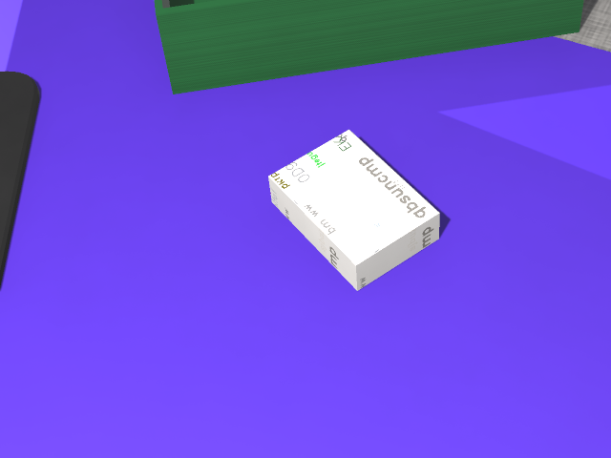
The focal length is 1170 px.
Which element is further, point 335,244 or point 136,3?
point 136,3

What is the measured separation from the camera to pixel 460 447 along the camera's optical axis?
65.3cm

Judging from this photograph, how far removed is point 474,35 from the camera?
0.846 m

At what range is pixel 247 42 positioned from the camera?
81.9 centimetres

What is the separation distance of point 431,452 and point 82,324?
22.9 cm

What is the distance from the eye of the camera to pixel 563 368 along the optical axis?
0.681 m

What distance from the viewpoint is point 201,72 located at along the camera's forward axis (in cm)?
83.4

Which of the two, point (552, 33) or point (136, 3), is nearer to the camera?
point (552, 33)

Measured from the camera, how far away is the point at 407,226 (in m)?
0.720

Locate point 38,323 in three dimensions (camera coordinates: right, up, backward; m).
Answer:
(-0.165, -0.059, -0.727)

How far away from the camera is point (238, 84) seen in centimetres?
84.8

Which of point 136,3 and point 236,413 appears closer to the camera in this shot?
point 236,413

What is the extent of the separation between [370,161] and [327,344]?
12.8cm

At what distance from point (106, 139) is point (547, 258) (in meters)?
0.315

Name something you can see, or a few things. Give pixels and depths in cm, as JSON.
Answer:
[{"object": "box", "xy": [354, 209], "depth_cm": 73.2}]

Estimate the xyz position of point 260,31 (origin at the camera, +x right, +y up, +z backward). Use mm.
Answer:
(-31, 137, -813)

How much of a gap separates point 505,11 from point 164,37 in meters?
0.241

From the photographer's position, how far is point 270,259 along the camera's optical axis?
74.6 cm
